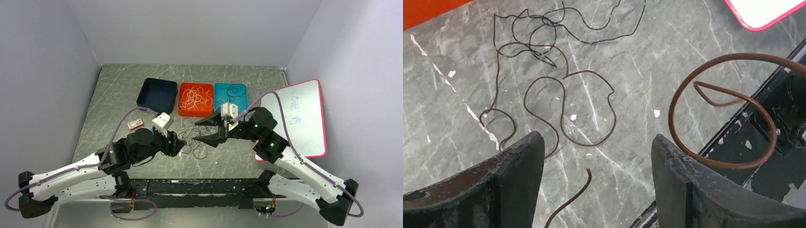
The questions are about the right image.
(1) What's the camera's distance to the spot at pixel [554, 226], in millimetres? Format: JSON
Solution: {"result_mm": 337}
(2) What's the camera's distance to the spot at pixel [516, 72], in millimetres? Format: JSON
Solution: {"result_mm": 370}
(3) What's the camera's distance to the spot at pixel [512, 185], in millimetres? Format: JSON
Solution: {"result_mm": 102}
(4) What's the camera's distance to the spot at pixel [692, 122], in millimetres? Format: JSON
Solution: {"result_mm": 414}
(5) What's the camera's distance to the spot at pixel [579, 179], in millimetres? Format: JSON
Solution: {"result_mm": 356}
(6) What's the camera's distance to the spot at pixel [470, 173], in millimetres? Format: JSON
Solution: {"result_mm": 95}
